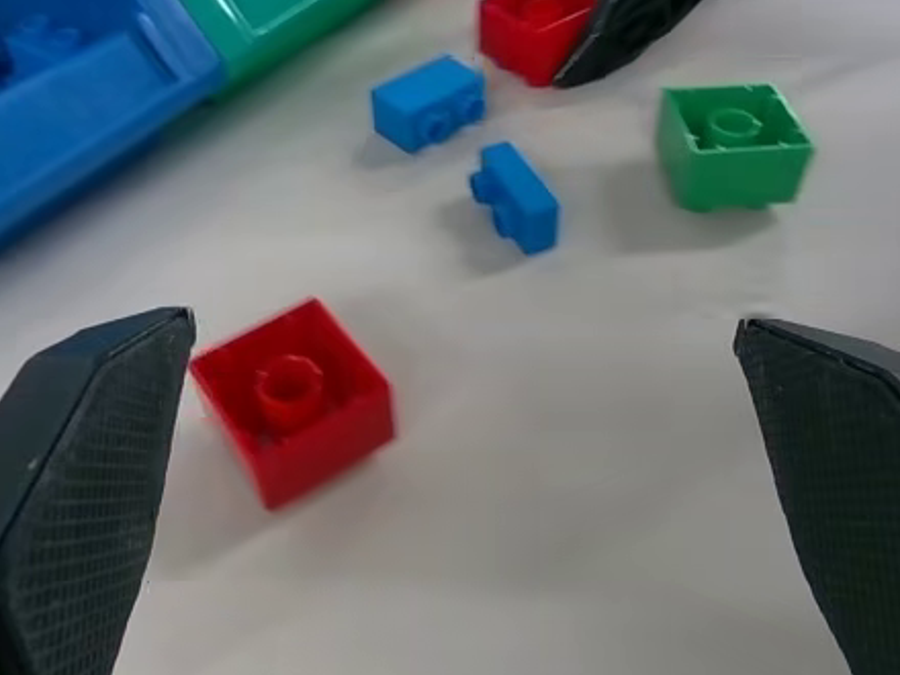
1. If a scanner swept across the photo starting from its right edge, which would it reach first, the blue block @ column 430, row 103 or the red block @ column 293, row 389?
The blue block
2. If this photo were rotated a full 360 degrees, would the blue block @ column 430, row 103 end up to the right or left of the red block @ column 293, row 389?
Right
